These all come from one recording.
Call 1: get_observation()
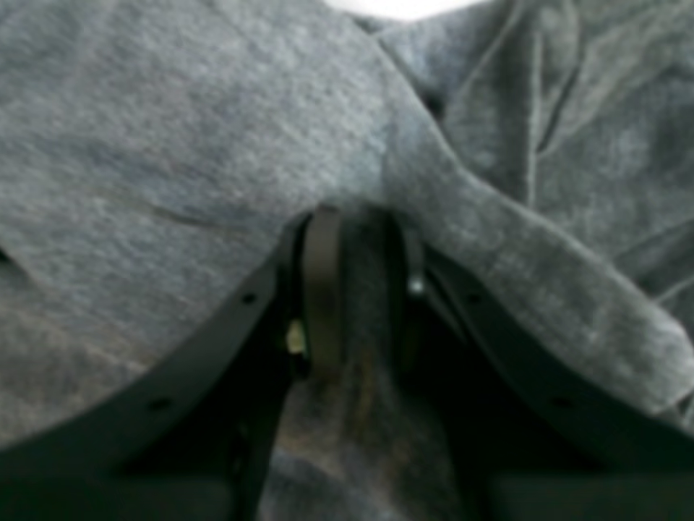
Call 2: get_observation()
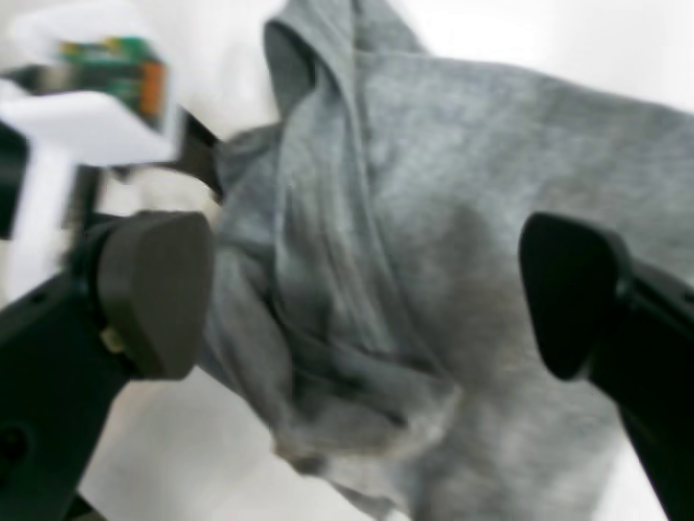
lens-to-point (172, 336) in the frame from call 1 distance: 4.4 inches.
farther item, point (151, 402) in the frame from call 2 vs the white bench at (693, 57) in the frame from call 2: Point (151, 402) in the frame from call 2.
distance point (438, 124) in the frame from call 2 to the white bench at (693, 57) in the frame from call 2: 5.2 inches.
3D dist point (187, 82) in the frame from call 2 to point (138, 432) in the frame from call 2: 8.9 inches.
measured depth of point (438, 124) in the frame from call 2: 7.7 inches.
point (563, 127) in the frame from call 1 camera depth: 3.9 inches.
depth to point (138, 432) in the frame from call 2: 9.5 inches.
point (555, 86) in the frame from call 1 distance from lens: 3.8 inches.
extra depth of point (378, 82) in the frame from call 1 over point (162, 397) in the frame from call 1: 1.8 inches.
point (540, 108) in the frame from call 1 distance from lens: 3.8 inches.
